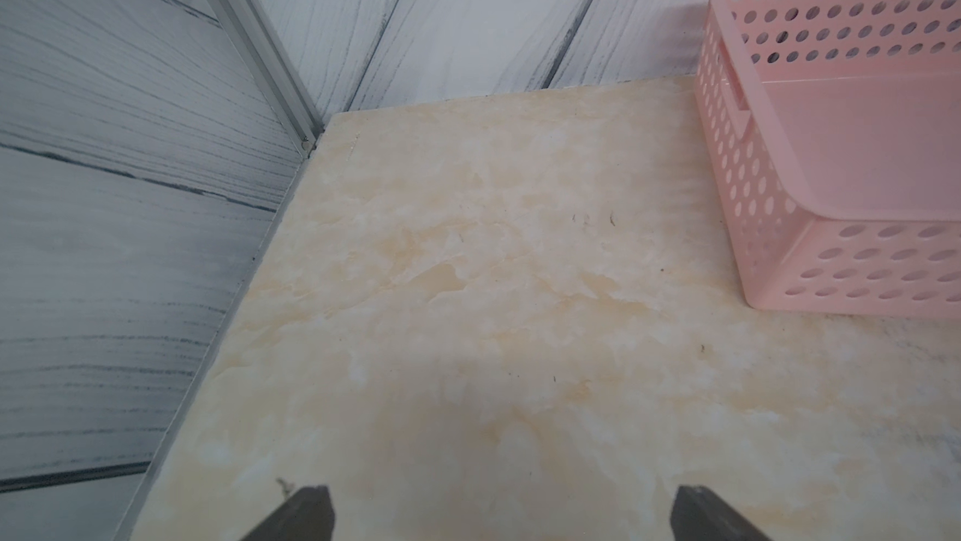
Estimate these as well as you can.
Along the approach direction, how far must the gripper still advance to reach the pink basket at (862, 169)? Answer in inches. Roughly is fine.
~8 inches
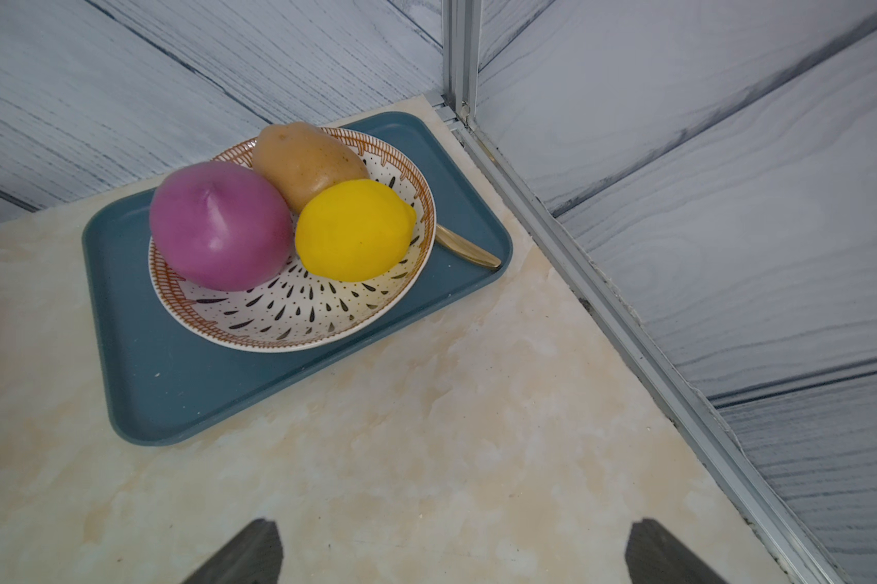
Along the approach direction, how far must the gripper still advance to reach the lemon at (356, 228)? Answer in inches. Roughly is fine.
~6 inches
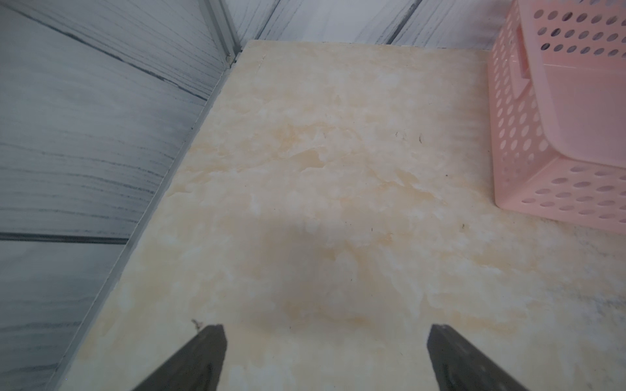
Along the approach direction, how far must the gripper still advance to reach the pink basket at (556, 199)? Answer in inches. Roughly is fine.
~4 inches
